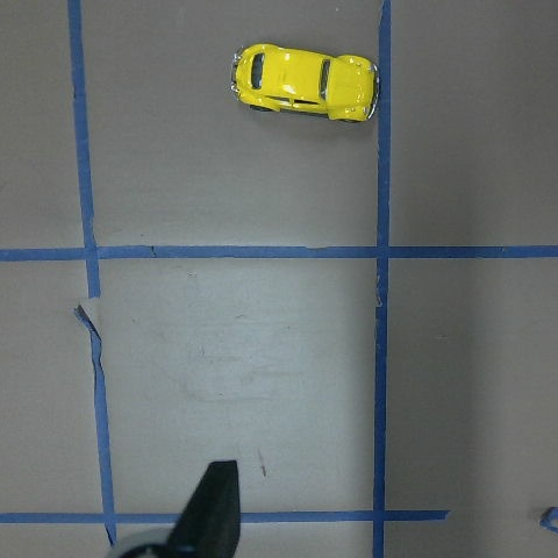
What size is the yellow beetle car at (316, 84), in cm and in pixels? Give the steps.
Actual size ≈ 11.4 cm
Opposite edges: (231, 73), (377, 92)
Size in pixels = √((377 − 231)² + (92 − 73)²) = 147 px
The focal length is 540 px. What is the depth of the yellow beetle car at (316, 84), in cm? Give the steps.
Distance = focal length × actual size / size in pixels = 540 × 11.4 / 147 = 41.9 cm
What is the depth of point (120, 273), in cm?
44.9
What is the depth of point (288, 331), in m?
0.461
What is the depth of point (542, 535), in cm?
49.9
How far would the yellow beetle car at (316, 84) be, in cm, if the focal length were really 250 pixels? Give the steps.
Distance = focal length × actual size / size in pixels = 250 × 11.4 / 147 = 19.4 cm
